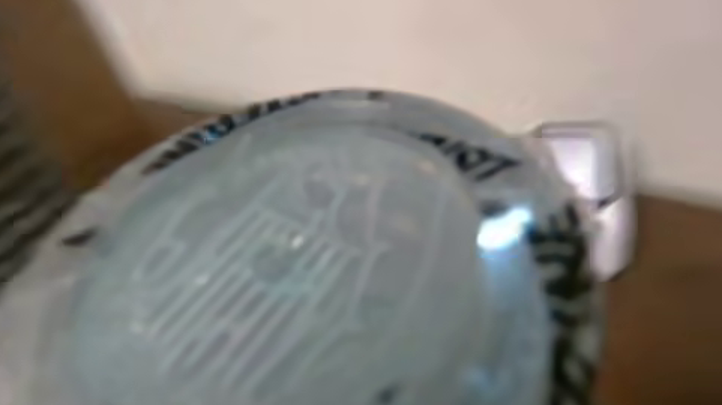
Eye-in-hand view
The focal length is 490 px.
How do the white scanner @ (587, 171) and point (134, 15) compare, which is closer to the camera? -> Going with the white scanner @ (587, 171).
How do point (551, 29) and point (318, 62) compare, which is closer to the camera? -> Going with point (551, 29).
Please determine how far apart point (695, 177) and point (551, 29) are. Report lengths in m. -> They're about 0.185 m apart.
